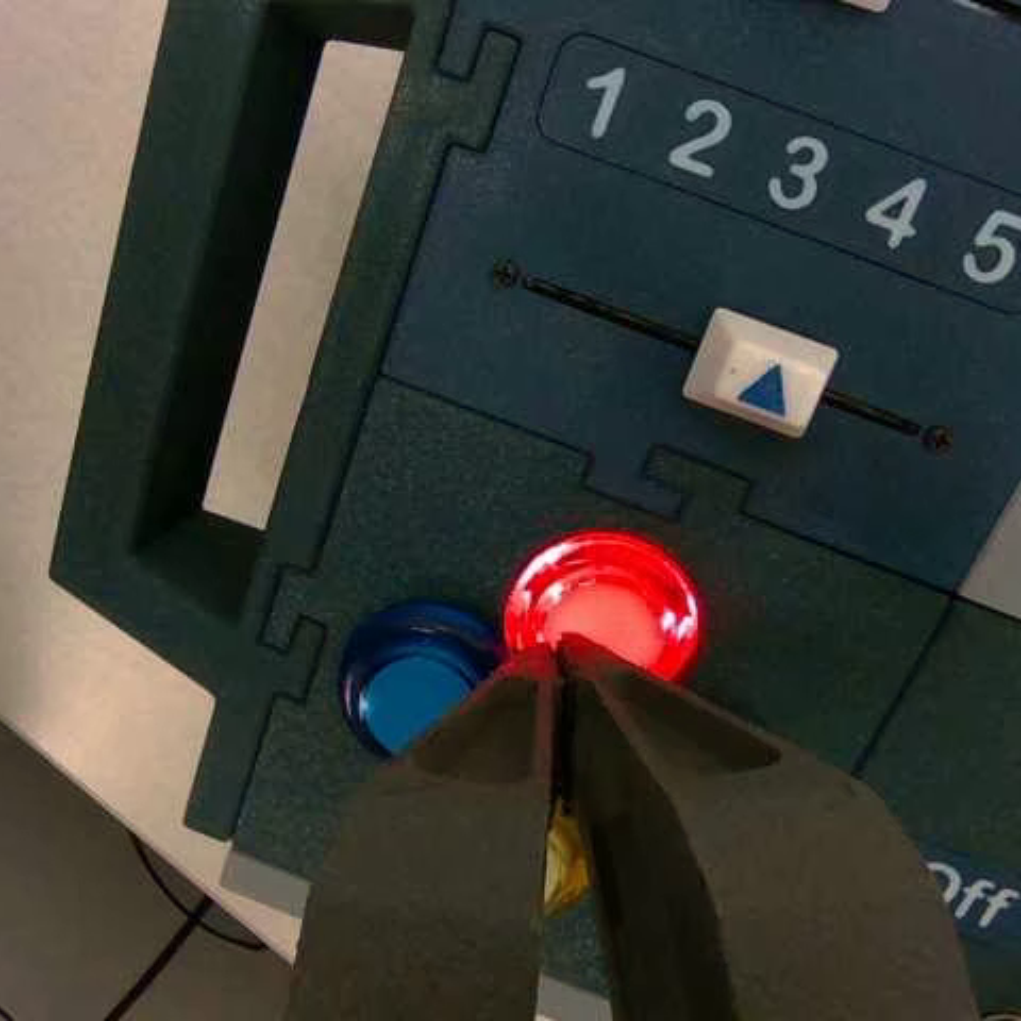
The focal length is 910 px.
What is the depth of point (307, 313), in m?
0.234
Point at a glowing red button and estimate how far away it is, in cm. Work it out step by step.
Position in the image: (600, 586)
Endpoints: (514, 581), (698, 616)
Span in pixels = √((698 - 514)² + (616 - 581)²) = 187 px
Physical span ≈ 3.1 cm
Distance from the camera = focal length × physical span / span in pixels = 910 × 3.1 / 187 = 15.1 cm
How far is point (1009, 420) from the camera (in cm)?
13.6
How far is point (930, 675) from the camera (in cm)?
14.9
